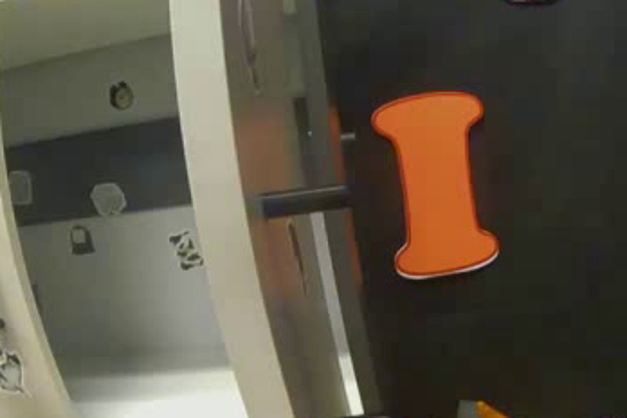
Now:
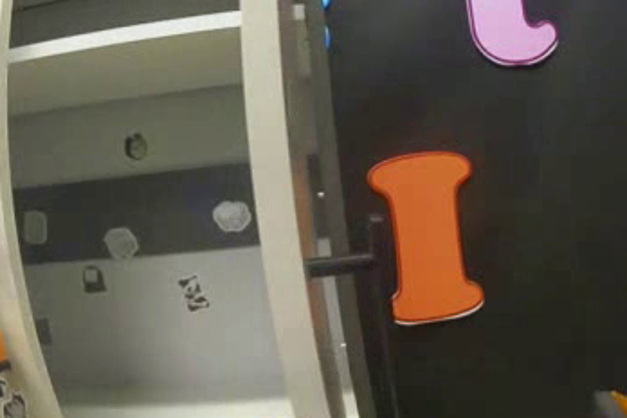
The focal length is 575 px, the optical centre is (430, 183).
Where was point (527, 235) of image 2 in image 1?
[543, 182]
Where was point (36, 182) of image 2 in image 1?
[22, 139]
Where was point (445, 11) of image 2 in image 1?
out of view
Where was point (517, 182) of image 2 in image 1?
[532, 124]
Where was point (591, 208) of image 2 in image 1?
[611, 153]
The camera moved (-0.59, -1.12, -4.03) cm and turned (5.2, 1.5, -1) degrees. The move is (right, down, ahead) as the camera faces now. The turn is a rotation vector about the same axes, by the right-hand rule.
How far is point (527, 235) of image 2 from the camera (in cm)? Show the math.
Same point in image 1: (543, 182)
Lens distortion: too large to triangulate
Depth ≈ 68.1 cm
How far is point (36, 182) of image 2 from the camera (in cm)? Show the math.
Same point in image 1: (22, 139)
Lens distortion: too large to triangulate
Depth ≈ 49.5 cm
